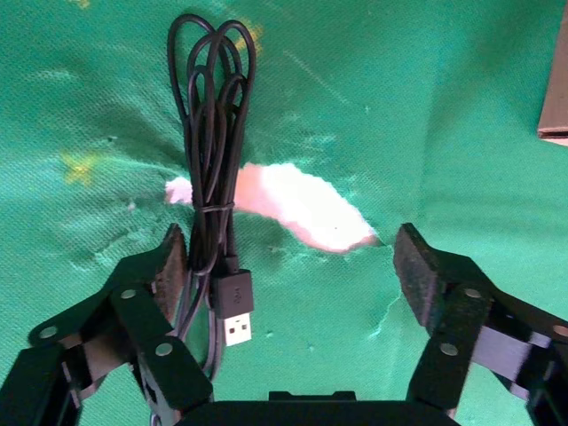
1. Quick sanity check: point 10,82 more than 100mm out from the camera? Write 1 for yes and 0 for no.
1
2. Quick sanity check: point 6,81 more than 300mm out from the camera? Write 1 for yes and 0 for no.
0
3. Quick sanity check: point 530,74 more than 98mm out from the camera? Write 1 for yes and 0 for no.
1
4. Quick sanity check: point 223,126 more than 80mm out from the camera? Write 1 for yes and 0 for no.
1
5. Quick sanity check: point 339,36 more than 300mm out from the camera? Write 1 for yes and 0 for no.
0
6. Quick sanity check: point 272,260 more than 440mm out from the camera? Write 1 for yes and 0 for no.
0
